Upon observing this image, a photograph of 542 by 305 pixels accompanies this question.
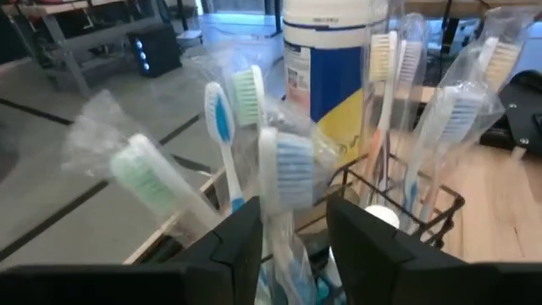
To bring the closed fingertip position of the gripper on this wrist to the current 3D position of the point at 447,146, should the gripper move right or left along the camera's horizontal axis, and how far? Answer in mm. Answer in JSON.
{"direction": "right", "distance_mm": 71}

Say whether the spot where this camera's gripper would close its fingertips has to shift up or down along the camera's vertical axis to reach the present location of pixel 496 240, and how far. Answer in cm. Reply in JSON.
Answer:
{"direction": "down", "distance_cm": 6.3}

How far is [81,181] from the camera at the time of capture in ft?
5.633

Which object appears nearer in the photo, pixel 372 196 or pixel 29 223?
pixel 372 196

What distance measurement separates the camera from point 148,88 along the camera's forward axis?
9.283 feet

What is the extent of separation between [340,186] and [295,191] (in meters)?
0.108

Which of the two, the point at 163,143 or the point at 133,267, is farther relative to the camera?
the point at 163,143

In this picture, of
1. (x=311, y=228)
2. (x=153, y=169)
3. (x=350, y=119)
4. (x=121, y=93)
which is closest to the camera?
(x=153, y=169)

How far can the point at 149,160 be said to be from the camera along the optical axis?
89mm

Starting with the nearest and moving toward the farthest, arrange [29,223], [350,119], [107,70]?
[350,119] < [29,223] < [107,70]

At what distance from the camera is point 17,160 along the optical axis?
1971mm

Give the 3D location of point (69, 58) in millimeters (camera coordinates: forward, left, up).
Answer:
(2536, 1896, 907)

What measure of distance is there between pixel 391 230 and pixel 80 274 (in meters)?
0.070

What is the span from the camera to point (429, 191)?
176 mm

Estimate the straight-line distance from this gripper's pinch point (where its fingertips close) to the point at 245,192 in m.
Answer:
0.052

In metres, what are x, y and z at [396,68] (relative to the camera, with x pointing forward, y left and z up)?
(0.177, -0.081, 0.056)

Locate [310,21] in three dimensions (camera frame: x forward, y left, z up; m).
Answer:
(0.255, -0.035, 0.125)

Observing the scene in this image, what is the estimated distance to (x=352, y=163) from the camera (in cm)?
20.9

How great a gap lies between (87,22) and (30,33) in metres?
0.671

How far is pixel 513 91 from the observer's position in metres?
0.453

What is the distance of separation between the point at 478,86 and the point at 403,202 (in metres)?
0.084

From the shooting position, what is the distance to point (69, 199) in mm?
1597

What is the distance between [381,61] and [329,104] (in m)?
0.125

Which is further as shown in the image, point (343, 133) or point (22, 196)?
point (22, 196)

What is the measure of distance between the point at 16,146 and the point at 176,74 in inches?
62.81

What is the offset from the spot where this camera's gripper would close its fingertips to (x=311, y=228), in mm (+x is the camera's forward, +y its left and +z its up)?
(68, -15, -28)

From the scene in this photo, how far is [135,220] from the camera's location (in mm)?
1425
